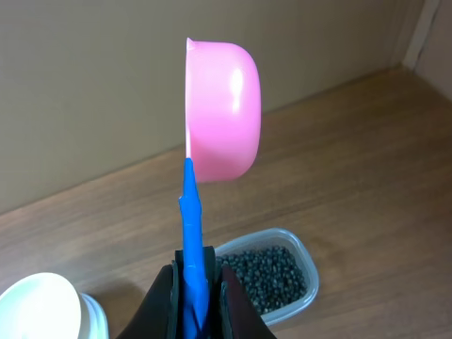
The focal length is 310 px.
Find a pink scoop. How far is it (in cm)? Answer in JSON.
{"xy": [222, 76], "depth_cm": 13.8}
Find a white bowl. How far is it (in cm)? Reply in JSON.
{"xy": [40, 310], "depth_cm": 48.9}
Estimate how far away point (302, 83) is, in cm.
65.4
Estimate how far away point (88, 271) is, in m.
0.568
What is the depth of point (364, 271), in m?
0.459
